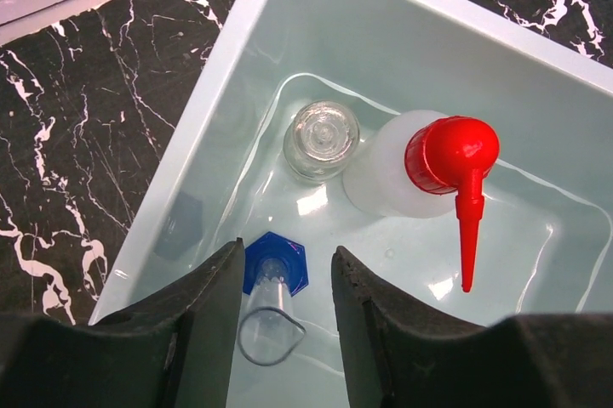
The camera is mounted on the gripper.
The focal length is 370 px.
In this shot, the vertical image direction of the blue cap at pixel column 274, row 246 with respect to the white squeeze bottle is down.
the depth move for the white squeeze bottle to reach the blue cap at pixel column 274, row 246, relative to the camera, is farther
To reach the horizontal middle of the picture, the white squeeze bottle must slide left.
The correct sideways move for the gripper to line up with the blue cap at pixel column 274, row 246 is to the left.
